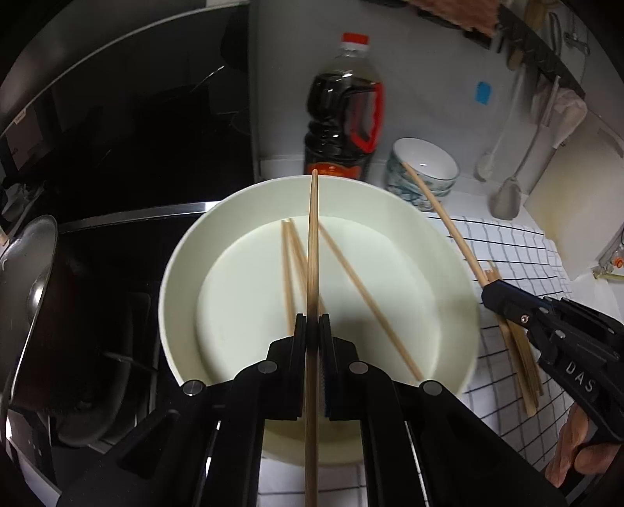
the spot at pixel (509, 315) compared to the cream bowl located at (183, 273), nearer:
The spot at pixel (509, 315).
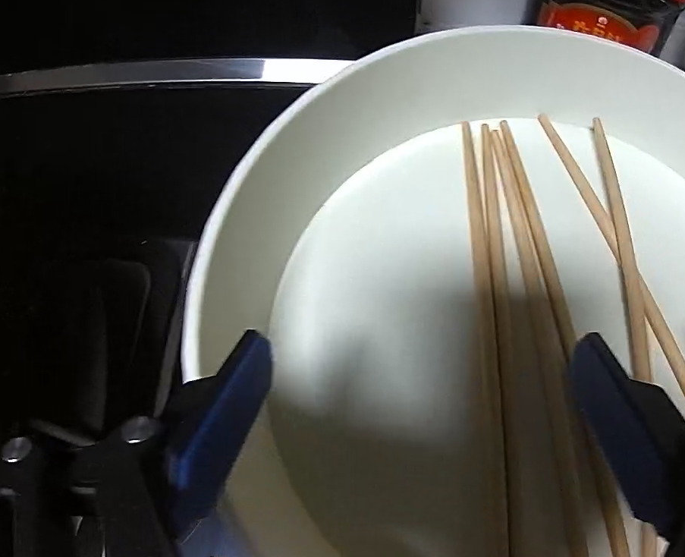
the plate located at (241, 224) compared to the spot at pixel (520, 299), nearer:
The plate located at (241, 224).
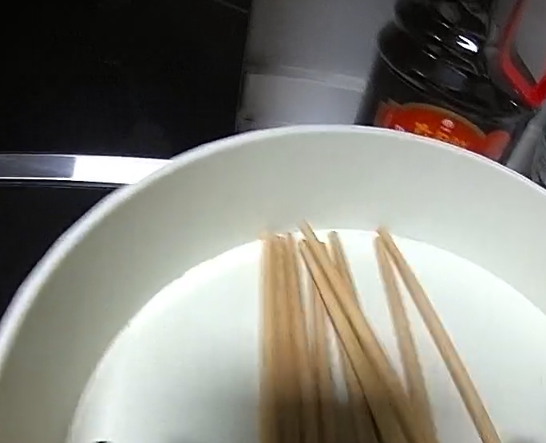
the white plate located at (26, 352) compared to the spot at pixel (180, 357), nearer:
The white plate located at (26, 352).
